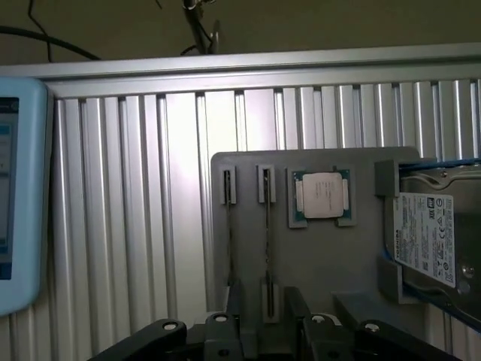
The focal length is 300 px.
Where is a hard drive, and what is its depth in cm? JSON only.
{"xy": [437, 208], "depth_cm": 20.9}
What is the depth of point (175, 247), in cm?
30.0
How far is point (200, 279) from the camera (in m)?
0.300
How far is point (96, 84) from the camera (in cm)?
30.0
